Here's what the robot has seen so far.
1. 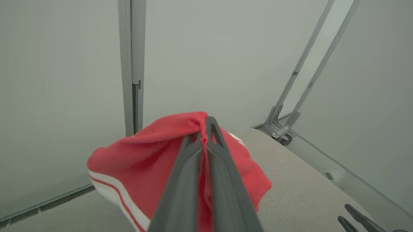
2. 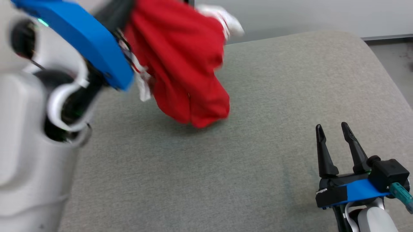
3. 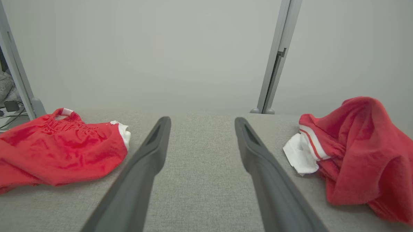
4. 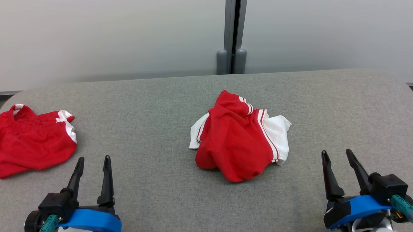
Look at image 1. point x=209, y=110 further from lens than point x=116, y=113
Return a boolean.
True

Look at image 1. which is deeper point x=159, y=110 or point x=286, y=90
Point x=286, y=90

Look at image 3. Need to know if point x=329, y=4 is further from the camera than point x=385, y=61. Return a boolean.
False

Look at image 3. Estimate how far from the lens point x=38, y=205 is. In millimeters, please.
~200 millimetres

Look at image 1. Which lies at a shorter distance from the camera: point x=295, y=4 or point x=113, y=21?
Point x=113, y=21

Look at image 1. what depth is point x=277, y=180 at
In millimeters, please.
~520 millimetres

